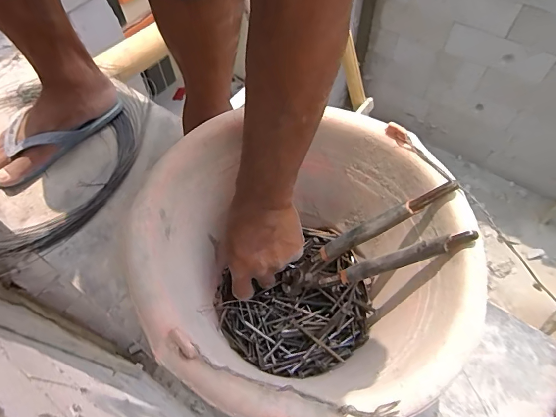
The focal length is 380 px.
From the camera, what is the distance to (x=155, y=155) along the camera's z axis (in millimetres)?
614

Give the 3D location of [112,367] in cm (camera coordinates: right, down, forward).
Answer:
(-64.7, 62.1, 147.5)

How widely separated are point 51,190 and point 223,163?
1.085ft

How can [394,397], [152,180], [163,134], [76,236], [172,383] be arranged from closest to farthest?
[394,397] < [152,180] < [76,236] < [163,134] < [172,383]

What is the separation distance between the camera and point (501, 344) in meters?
0.453

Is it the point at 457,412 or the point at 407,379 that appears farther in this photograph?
the point at 457,412

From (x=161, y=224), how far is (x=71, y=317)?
168.1 cm

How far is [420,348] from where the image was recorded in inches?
11.46

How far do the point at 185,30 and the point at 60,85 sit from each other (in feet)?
0.870

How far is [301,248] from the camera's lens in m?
0.390

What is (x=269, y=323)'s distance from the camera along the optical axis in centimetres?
43.8

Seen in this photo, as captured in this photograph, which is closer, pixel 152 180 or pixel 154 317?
pixel 154 317

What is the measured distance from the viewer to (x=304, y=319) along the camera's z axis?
0.431 meters

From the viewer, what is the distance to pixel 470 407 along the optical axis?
0.419 meters

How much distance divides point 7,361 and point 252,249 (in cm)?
66.6

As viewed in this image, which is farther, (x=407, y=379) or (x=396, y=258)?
(x=396, y=258)

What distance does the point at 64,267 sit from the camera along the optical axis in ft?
1.659

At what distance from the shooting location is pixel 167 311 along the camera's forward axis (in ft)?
0.886

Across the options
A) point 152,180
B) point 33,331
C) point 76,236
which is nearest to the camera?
point 152,180

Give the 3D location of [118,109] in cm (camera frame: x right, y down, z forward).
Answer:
(-27.5, -17.1, 65.1)

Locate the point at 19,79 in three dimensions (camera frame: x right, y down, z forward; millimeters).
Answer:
(-478, -238, 696)

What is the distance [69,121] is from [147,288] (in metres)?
0.416

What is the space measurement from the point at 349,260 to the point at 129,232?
278 millimetres
